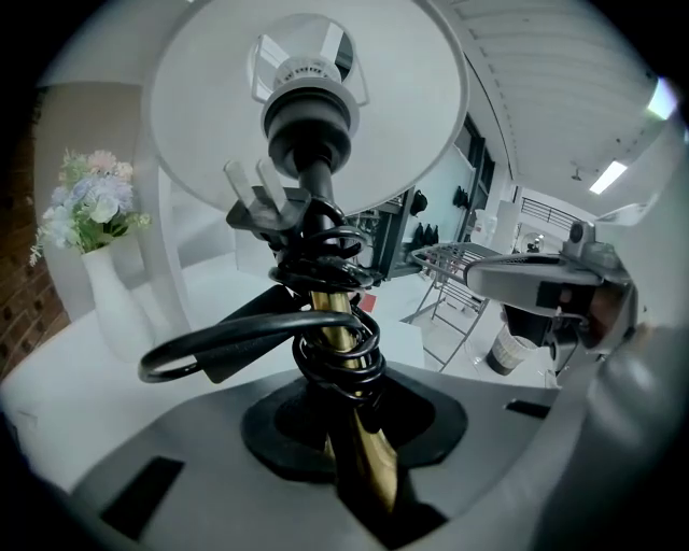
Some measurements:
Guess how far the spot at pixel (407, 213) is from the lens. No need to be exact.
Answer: 50 inches
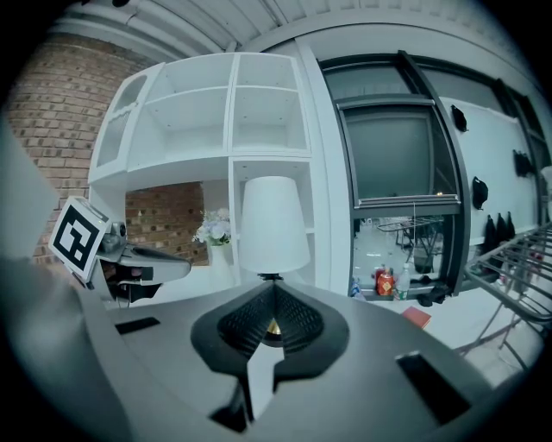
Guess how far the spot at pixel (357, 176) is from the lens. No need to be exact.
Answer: 31 inches
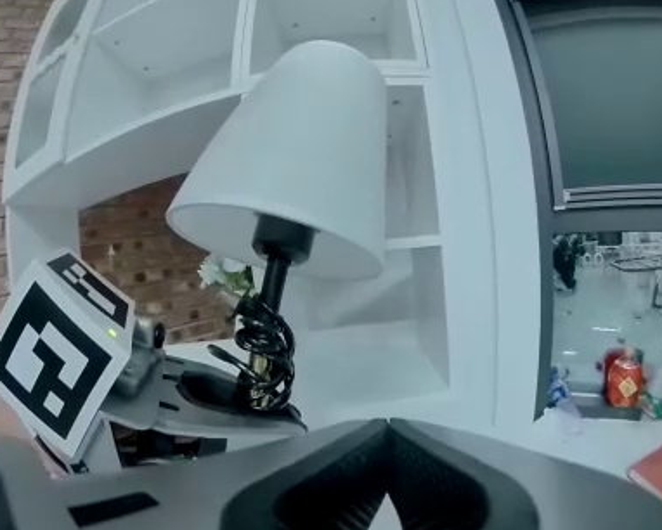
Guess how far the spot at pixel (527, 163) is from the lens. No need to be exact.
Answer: 17 inches
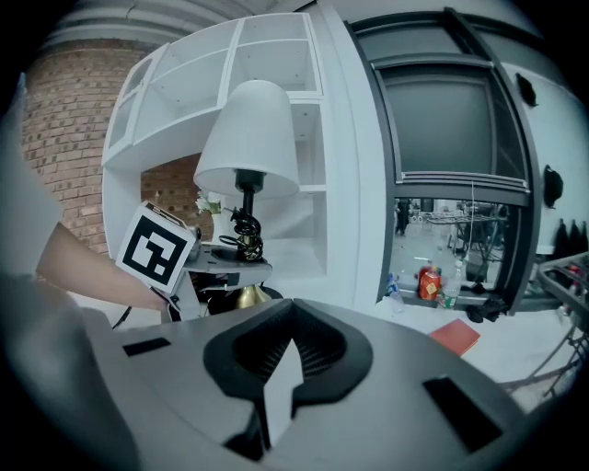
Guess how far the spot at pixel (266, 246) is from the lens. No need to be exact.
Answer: 23 inches
